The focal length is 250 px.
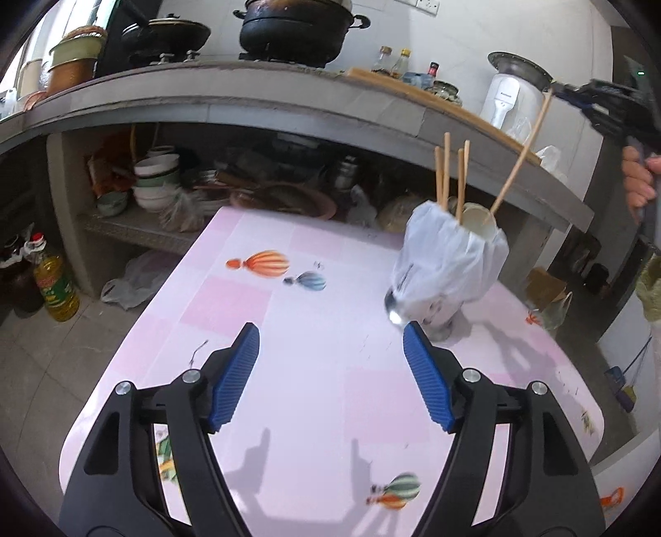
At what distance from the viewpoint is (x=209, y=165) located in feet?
2.971

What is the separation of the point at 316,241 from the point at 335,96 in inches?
9.95

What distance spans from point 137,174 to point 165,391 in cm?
75.2

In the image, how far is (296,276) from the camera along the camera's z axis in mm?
377

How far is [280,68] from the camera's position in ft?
0.987

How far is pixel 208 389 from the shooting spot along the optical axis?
6.9 centimetres

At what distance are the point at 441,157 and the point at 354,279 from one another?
0.746ft

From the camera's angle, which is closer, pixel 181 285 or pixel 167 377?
pixel 167 377

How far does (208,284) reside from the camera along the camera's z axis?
1.038ft

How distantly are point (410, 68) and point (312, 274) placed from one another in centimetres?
85.3

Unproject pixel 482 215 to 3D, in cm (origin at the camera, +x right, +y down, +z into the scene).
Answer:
(20.0, -6.3, 29.3)

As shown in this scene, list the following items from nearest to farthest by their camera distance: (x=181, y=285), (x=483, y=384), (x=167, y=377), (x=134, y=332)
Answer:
(x=483, y=384) < (x=167, y=377) < (x=134, y=332) < (x=181, y=285)

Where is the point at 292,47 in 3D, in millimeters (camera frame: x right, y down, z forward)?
(-89, -484, 413)

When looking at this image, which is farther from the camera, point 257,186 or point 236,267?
point 257,186

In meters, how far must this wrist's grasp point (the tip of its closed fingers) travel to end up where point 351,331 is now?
0.194

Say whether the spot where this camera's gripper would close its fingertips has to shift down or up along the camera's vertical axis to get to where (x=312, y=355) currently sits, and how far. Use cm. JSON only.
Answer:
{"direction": "down", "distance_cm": 6.9}

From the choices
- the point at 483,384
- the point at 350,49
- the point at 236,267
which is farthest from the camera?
the point at 350,49

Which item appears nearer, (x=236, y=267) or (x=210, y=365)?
(x=210, y=365)

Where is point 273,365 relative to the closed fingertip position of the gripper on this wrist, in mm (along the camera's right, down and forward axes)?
(-62, 74, 117)

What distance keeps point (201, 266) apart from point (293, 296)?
145 mm

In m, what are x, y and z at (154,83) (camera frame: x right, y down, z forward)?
(-0.321, -0.325, 0.284)

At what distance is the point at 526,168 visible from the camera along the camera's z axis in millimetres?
373

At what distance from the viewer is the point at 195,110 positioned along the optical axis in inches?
14.16

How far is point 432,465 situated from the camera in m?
0.179

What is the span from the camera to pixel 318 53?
17.96 inches

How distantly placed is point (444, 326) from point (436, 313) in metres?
0.050

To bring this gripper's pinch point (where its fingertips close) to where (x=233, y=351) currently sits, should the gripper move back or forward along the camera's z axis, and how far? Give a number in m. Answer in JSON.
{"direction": "back", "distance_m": 0.041}
